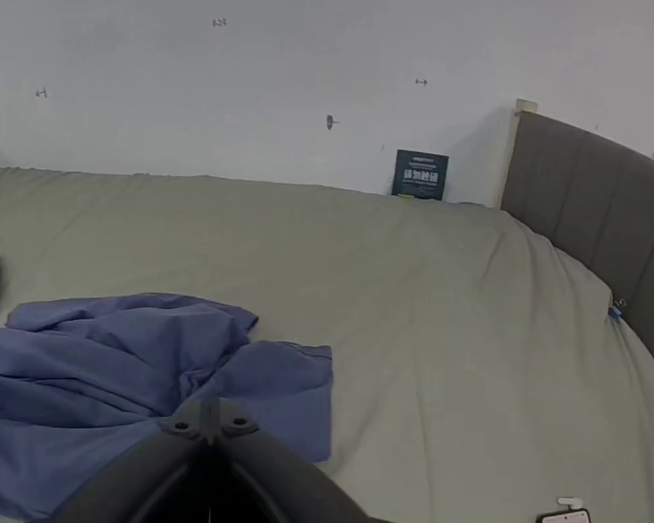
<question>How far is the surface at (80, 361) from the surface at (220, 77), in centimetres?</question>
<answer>95.0 cm</answer>
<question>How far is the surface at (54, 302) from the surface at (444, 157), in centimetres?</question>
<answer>114.7 cm</answer>
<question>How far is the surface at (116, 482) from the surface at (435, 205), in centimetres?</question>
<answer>114.5 cm</answer>
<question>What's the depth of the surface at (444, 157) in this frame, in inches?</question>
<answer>46.8 in</answer>
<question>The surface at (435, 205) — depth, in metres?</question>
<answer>1.123 m</answer>
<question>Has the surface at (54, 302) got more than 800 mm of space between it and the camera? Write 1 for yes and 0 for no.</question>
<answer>0</answer>
